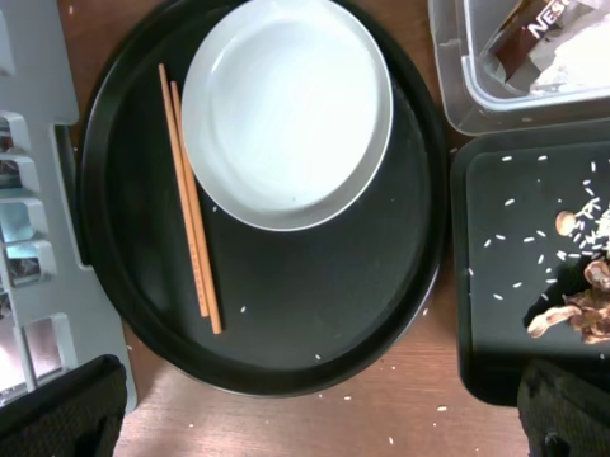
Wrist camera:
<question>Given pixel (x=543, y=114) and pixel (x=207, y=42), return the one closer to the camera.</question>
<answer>pixel (x=543, y=114)</answer>
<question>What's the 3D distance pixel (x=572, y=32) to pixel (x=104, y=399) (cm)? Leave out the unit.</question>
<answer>30.4</answer>
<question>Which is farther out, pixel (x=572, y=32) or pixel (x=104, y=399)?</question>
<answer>pixel (x=572, y=32)</answer>
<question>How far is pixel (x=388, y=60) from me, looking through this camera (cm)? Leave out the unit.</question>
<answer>30.7</answer>
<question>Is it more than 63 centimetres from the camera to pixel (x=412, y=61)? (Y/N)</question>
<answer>N</answer>
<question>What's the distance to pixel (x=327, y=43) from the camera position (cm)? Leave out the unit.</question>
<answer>33.0</answer>
